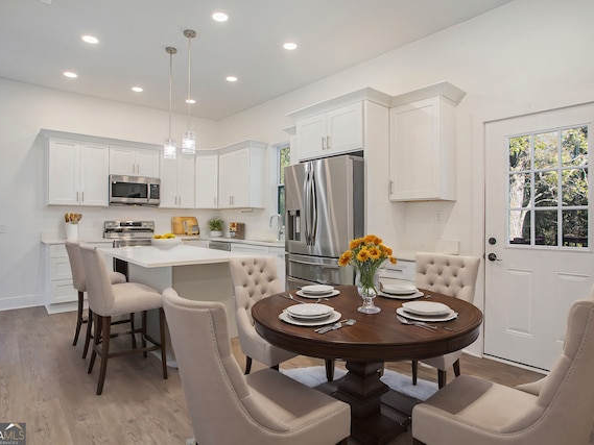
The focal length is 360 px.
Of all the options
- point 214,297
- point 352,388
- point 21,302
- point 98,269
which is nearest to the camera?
point 352,388

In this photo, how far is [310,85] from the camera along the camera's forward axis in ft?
16.4

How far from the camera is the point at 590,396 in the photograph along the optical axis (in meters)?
1.17

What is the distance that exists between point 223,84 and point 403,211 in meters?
3.09

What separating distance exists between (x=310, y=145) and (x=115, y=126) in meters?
3.58

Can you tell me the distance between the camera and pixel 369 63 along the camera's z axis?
427 centimetres

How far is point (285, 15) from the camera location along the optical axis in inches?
130

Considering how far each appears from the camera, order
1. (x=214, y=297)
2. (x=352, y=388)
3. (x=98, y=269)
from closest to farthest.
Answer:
(x=352, y=388), (x=98, y=269), (x=214, y=297)

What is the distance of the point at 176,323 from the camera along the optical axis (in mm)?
1210

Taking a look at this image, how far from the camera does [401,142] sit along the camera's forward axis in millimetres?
3622

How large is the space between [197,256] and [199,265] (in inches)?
6.1

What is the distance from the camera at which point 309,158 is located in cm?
410

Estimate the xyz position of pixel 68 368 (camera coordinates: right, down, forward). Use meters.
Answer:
(-1.85, 1.18, 2.87)

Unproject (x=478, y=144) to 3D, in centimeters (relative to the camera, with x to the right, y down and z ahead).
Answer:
(167, -72, 330)

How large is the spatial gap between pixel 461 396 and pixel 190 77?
4.73 m

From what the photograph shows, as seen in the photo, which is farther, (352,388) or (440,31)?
(440,31)

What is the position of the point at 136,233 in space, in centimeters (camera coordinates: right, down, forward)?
(-262, 19, 579)

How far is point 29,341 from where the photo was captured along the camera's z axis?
3520 millimetres

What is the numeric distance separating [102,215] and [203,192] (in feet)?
5.31

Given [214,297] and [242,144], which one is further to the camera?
[242,144]

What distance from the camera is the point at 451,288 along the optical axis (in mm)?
2515

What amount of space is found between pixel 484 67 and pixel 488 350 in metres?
2.56
